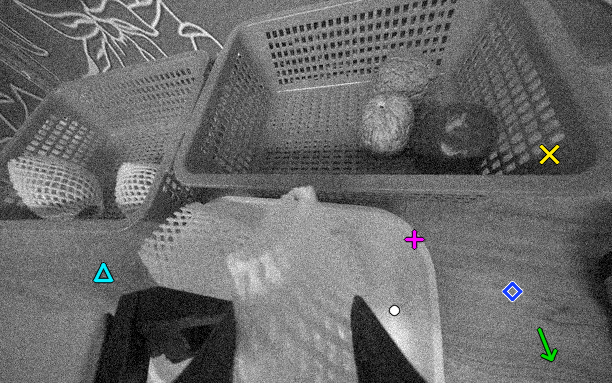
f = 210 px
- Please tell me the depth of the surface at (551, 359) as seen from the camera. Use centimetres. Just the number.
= 17.2
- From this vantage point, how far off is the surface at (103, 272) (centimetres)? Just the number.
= 32.4
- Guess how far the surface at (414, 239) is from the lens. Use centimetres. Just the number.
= 17.5
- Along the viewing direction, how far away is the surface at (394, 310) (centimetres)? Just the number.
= 20.8
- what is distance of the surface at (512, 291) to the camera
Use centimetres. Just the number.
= 19.6
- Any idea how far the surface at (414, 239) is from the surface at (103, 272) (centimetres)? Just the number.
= 42.6
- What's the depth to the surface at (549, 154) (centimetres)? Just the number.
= 16.6
